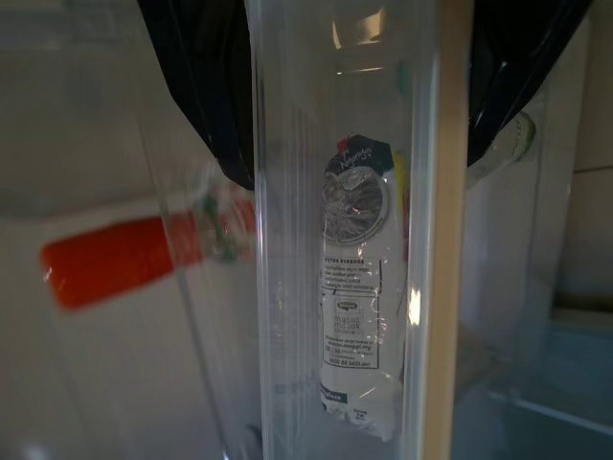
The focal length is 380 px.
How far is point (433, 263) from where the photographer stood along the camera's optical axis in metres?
0.085

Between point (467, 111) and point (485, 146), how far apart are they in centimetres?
1.5

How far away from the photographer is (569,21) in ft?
0.213

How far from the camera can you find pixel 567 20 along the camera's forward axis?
2.55 inches

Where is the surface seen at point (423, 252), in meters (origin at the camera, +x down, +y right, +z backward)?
(0.004, 0.027, -0.086)

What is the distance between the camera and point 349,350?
0.117 meters

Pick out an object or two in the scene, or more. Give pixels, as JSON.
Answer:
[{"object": "clear water bottle", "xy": [506, 147]}]

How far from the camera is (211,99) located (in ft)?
0.241

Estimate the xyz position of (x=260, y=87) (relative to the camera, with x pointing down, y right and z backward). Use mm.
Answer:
(-35, -11, -89)

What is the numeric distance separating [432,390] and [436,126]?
0.062 m

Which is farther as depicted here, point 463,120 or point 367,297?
point 367,297

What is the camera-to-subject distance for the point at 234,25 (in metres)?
0.069

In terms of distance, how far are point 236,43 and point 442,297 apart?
0.069 m

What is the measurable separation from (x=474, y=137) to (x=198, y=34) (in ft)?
0.200

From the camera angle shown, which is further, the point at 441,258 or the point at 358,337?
the point at 358,337

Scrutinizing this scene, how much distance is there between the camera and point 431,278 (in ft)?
0.282

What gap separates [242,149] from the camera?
3.46 inches
